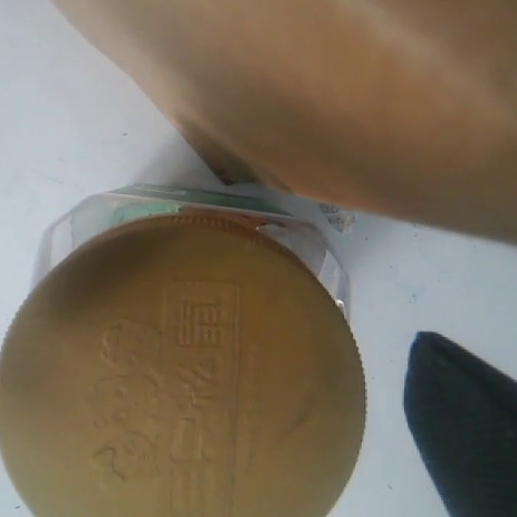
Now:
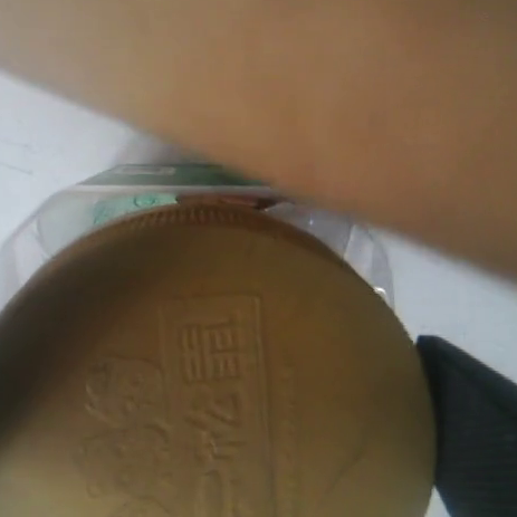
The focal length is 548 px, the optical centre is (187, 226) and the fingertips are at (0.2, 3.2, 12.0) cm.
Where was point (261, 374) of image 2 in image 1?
[235, 346]
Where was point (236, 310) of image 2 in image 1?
[221, 295]
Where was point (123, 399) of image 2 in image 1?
[129, 352]
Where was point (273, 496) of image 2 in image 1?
[234, 443]
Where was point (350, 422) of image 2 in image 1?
[298, 392]
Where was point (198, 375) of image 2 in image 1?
[187, 341]
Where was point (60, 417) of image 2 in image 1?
[80, 360]
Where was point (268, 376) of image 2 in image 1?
[240, 348]
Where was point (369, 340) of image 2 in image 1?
[320, 330]
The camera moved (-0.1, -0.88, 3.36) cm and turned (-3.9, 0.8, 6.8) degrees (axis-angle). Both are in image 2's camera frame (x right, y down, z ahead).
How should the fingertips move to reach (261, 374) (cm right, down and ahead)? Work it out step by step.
Match in image 1: (235, 346)
Lens distortion: small
Without the rotation = (235, 346) rotated by (3.9, -0.8, -6.8) degrees = (238, 301)
Disparity in y = 301 − 374 = -73 px
Pixels from centre = 301 − 226 = 75 px
Depth = (focal length × move down − pixels from centre × move ahead) / disparity = (548 × (-0.88) − 75 × 3.36) / (-73) = (-482.24 − 252) / (-73) = -734.24 / (-73) = 10.1 cm
Right of the camera = (x − centre x) × depth / focal length = (261 − 187) × 10.1 / 548 = 1.4 cm
Down from the camera = (y − centre y) × depth / focal length = (374 − 226) × 10.1 / 548 = 2.7 cm
From the fingertips = (right, down, depth) − fingertips = (1.4, 2.7, 10.1) − (0.2, 3.2, 12.0) = (1.2, -0.5, -1.9) cm
Between the fingers? maybe
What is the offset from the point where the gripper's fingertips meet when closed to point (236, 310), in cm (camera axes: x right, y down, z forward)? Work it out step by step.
Match in image 1: (221, 295)
Lens distortion: small
Without the rotation = (221, 295) rotated by (3.9, -0.8, -6.8) degrees = (219, 253)
Disparity in y = 253 − 310 = -57 px
Pixels from centre = 253 − 226 = 27 px
Depth = (focal length × move down − pixels from centre × move ahead) / disparity = (548 × (-0.88) − 27 × 3.36) / (-57) = (-482.24 − 90.72) / (-57) = -572.96 / (-57) = 10.1 cm
Right of the camera = (x − centre x) × depth / focal length = (236 − 187) × 10.1 / 548 = 0.9 cm
Down from the camera = (y − centre y) × depth / focal length = (310 − 226) × 10.1 / 548 = 1.5 cm
From the fingertips = (right, down, depth) − fingertips = (0.9, 1.5, 10.1) − (0.2, 3.2, 12.0) = (0.7, -1.7, -1.9) cm
Between the fingers? no
